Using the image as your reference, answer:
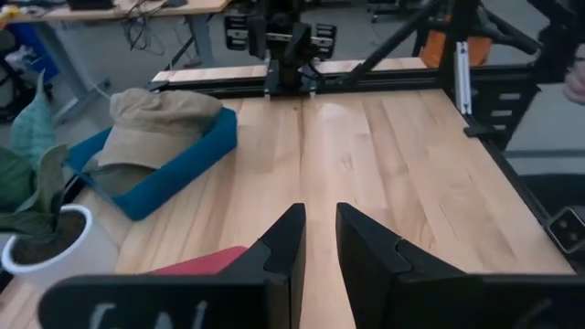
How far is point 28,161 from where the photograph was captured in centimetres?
30.7

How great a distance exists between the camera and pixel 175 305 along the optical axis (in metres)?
0.035

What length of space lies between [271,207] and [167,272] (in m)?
0.183

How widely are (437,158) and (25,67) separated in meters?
3.439

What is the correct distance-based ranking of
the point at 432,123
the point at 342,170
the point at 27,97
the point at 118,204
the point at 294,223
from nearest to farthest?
the point at 294,223 → the point at 118,204 → the point at 342,170 → the point at 432,123 → the point at 27,97

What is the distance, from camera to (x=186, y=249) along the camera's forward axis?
0.414m

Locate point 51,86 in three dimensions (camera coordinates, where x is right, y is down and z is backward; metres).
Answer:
(-2.396, -0.797, -2.880)

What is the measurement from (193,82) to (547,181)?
80.6cm

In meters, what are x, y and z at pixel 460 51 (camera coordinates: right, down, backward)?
(0.355, -0.249, -0.630)

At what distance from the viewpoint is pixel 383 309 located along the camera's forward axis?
65 mm

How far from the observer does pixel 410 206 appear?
0.449 m

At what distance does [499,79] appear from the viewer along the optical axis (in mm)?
683

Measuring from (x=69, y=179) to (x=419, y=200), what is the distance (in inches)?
23.68

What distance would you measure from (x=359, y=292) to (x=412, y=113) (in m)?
0.627

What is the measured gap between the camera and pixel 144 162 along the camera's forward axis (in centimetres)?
45.1

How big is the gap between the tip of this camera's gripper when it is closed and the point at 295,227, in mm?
29

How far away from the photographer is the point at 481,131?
1.857ft

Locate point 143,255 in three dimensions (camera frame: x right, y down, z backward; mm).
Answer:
(-211, 123, -411)

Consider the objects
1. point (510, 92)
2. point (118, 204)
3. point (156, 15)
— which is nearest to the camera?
point (118, 204)

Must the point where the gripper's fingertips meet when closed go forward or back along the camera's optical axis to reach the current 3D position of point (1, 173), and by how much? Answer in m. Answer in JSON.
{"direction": "forward", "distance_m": 0.173}

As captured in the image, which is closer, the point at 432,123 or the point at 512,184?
the point at 512,184

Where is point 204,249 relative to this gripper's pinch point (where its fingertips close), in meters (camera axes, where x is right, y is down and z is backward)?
(-0.137, 0.095, -0.303)

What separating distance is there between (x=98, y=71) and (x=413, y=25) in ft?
10.830

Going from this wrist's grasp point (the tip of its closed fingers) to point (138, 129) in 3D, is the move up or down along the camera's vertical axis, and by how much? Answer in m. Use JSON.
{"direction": "up", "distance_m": 0.083}

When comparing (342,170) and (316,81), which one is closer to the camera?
(342,170)

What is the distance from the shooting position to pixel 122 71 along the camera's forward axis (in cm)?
290.9

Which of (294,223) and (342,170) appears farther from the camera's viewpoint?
(342,170)
